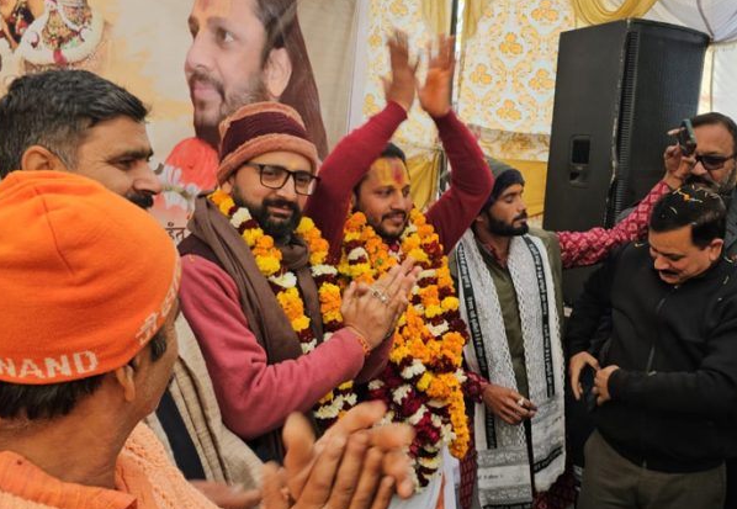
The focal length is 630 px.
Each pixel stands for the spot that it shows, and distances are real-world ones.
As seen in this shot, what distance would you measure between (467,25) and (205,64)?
4.29 metres

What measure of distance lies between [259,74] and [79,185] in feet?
8.35

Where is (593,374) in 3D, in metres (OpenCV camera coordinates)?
(1.00, 0.53, 2.83)

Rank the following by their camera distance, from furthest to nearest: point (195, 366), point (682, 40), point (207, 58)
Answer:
point (682, 40) > point (207, 58) > point (195, 366)

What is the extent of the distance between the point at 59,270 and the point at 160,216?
235cm

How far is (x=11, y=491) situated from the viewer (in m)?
0.72

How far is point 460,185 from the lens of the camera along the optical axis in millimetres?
2582

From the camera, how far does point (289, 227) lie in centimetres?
193

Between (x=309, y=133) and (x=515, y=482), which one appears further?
(x=309, y=133)

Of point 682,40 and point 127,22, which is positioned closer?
point 127,22

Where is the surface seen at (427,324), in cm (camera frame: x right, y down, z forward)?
(22, 27, 242)

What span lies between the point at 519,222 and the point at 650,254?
0.54 metres

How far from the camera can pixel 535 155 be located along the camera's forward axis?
682 cm

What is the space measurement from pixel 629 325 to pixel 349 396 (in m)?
1.18

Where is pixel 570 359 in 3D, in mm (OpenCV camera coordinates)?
(910, 474, 2858)

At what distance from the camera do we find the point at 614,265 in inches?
110

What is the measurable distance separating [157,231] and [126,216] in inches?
2.1

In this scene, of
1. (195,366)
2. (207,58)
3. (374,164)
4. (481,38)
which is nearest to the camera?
(195,366)

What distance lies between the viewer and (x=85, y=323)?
0.74 metres

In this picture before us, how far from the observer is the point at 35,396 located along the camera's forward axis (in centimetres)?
74

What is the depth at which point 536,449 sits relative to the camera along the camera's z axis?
2718 mm

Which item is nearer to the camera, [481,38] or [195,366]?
[195,366]

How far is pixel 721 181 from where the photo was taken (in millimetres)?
2853
